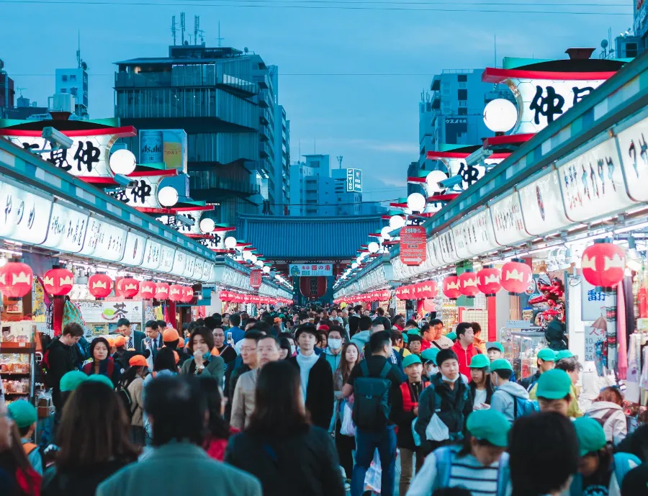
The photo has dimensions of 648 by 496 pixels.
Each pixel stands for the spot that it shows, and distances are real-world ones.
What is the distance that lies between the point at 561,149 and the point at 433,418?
3314 mm

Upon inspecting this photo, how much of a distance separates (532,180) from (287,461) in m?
6.97

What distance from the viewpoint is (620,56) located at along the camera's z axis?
64688 millimetres

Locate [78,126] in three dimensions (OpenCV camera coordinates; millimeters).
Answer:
(-5032, -2490, 17234)

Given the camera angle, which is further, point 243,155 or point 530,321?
point 243,155

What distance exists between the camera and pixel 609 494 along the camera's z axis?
474cm

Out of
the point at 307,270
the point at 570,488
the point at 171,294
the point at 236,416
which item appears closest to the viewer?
the point at 570,488

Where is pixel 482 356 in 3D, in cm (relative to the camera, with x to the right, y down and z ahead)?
(161, 111, 859)

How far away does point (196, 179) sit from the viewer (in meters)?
74.0

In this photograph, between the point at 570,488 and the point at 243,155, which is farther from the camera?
the point at 243,155

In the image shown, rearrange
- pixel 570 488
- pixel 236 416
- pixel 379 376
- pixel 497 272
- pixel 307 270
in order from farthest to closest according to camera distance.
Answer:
1. pixel 307 270
2. pixel 497 272
3. pixel 379 376
4. pixel 236 416
5. pixel 570 488

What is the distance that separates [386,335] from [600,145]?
2799mm

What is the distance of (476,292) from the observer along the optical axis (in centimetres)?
1605

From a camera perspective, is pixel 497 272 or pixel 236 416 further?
pixel 497 272

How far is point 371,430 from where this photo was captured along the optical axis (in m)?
8.37

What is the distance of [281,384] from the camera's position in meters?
4.54

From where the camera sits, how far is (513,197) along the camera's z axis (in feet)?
38.2

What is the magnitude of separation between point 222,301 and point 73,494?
35.3 meters

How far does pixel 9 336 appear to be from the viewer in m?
13.5

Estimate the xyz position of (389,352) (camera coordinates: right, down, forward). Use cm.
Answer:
(68, 109, 883)

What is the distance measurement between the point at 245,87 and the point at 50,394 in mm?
66774

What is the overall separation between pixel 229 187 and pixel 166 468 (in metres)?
73.3

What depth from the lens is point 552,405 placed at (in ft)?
19.9
